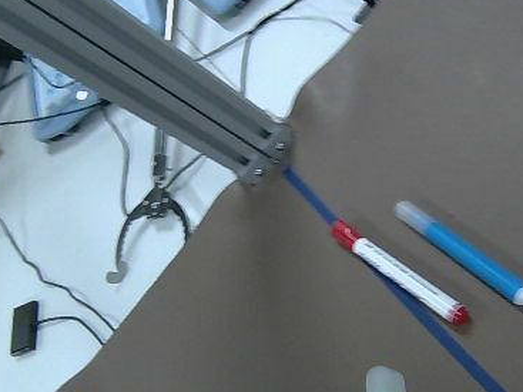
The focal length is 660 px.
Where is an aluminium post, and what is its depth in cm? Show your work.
Pixel: (109, 50)
Edges: (66, 74), (109, 0)
Span in the image = √((109 - 66)² + (74 - 0)²) = 86 px
Physical span ≈ 6.1 cm
Depth = focal length × physical span / span in the image = 660 × 6.1 / 86 = 46.8 cm
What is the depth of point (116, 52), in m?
0.481
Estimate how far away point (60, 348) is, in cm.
90.5
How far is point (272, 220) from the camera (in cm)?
61.8
